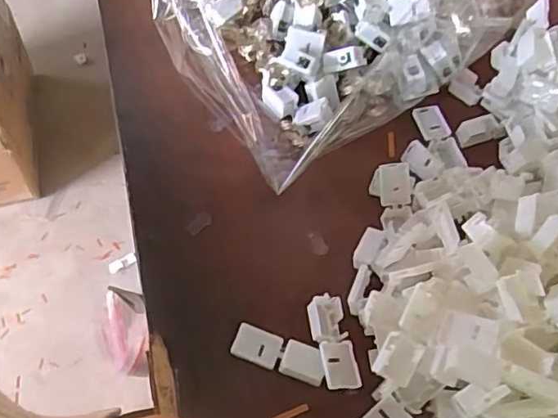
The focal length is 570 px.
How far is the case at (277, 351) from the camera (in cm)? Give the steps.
Edges: (233, 340), (324, 373)
Actual size ≈ 5.6 cm
Apparent size = √((324 − 233)² + (373 − 340)²) = 97 px
Distance = focal length × actual size ÷ apparent size = 570 × 5.6 ÷ 97 = 32.9 cm
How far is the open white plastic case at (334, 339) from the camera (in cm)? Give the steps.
Edges: (320, 295), (345, 390)
Actual size ≈ 5.7 cm
Apparent size = √((345 − 320)² + (390 − 295)²) = 98 px
Distance = focal length × actual size ÷ apparent size = 570 × 5.7 ÷ 98 = 33.2 cm
